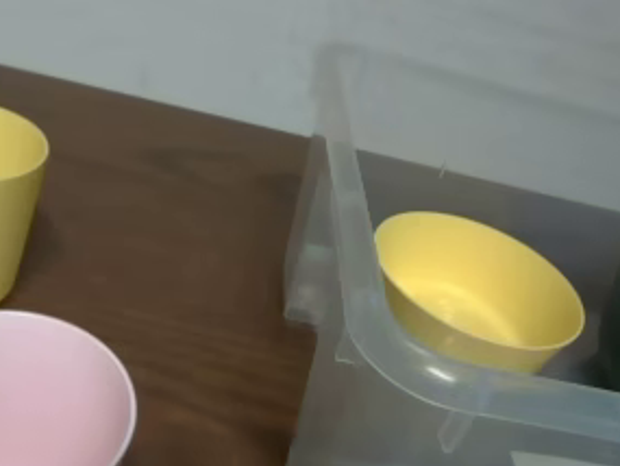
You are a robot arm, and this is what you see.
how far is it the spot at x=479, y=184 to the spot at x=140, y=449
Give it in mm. Straight line: 260 millimeters.
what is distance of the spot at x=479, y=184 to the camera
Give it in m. 0.443 meters, roughly.
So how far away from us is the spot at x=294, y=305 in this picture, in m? It's about 0.402 meters away.
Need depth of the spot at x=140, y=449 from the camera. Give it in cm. I'd say 29.8 centimeters.
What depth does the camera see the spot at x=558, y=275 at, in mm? It's about 400 millimeters away.
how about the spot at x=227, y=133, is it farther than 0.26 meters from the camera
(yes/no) yes
